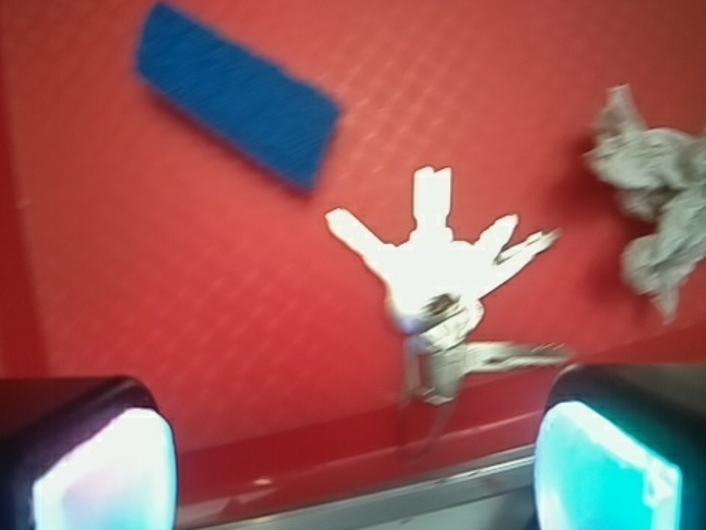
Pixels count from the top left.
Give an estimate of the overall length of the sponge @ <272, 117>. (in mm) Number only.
67
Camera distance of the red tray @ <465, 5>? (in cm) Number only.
17.4
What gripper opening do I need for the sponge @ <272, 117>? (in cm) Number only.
2.7
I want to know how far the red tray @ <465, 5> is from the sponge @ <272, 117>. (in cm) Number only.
8.4
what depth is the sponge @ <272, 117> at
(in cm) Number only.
14.8
